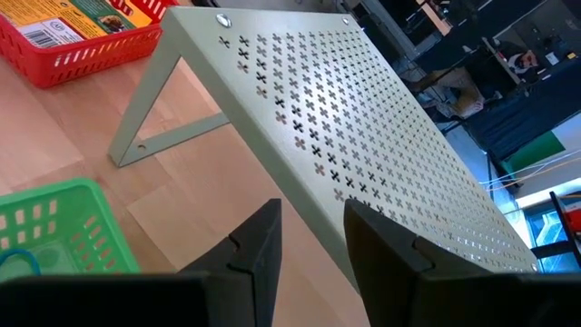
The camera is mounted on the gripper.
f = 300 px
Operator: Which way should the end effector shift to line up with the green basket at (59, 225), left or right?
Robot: left
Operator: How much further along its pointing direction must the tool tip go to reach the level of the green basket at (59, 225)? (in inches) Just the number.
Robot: 2.3
